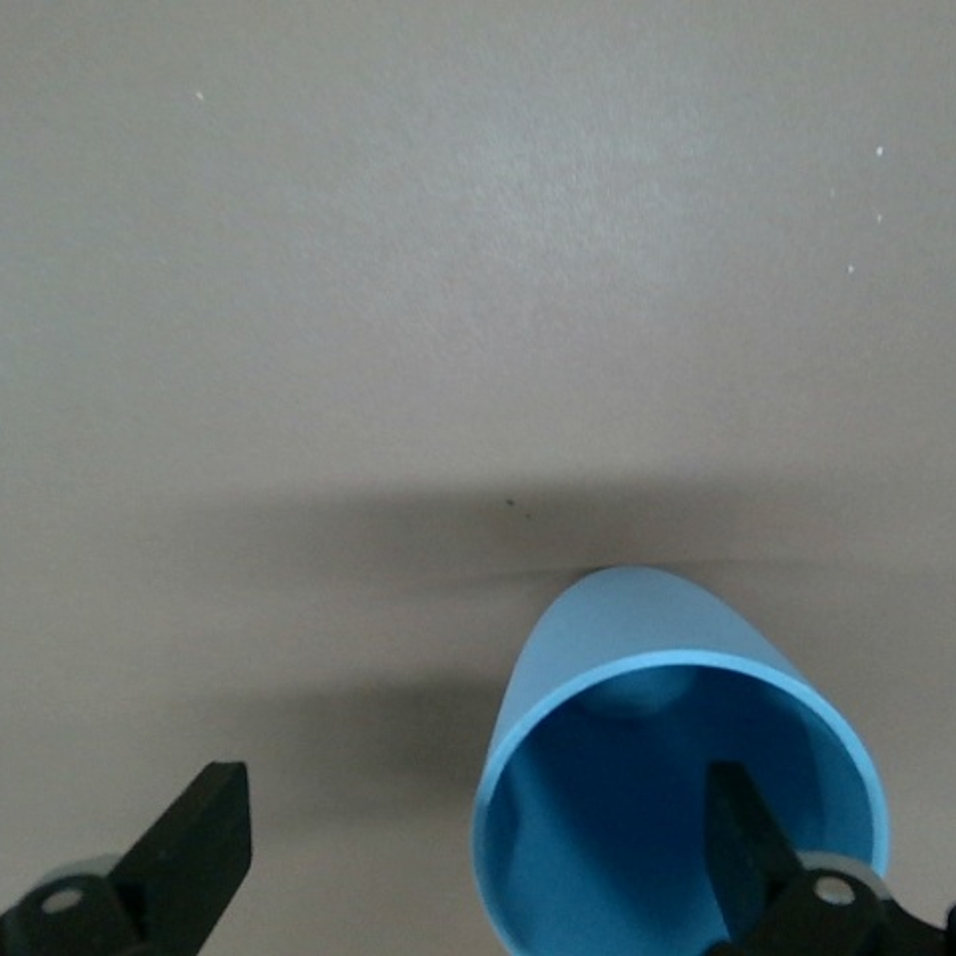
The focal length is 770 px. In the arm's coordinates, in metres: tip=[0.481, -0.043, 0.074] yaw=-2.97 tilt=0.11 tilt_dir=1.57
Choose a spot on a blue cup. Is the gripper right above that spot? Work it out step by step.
Blue cup: pixel (644, 656)
Going straight down, the gripper lands at: (479, 778)
Gap right in the picture ≈ 0.032 m
Gap up in the picture ≈ 0.036 m
Picture right, in the arm's axes = (cos(yaw), sin(yaw)) = (cos(-2.97), sin(-2.97)) = (-0.985, -0.171)
Picture up, in the arm's axes = (-sin(yaw), cos(yaw)) = (0.171, -0.985)
Move = gap right × picture right + gap up × picture up = 0.032 × (-0.985, -0.171) + 0.036 × (0.171, -0.985) = (-0.025, -0.041) m
New position = tip + move = (0.481, -0.043) + (-0.025, -0.041) = (0.456, -0.084) m
Length of the move = √((-0.025)² + (-0.041)²) = 0.048 m
Lined up (within 0.02 m)? 0.048 ≥ 0.02, so no
